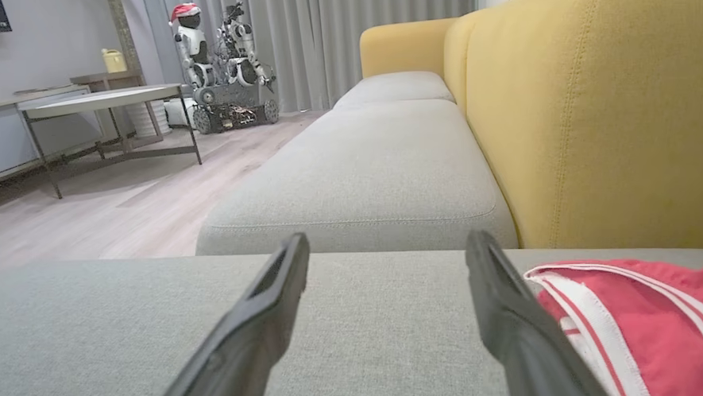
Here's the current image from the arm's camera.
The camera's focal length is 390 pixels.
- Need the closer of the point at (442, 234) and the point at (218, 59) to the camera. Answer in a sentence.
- The point at (442, 234) is closer to the camera.
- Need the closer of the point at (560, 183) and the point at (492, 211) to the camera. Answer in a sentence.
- The point at (560, 183) is closer to the camera.
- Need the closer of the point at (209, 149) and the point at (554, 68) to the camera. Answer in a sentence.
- The point at (554, 68) is closer to the camera.
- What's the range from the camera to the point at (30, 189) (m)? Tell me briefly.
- Estimated at 2.344 metres.
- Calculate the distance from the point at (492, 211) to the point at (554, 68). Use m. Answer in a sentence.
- I get 0.237 metres.
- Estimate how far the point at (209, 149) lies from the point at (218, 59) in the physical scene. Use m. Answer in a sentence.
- It comes to 1.167 metres.
